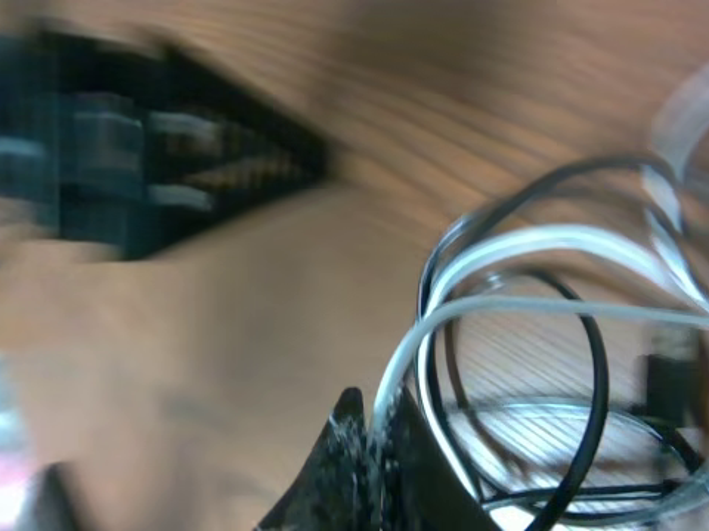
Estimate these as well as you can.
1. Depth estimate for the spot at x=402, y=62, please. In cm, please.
25.4 cm
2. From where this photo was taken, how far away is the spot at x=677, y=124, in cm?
16.9 cm
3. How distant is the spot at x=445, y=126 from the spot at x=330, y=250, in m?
0.093 m
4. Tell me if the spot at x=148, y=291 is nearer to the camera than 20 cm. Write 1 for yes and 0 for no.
0
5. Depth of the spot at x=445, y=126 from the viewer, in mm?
233 mm
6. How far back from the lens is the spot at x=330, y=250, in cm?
27.4 cm
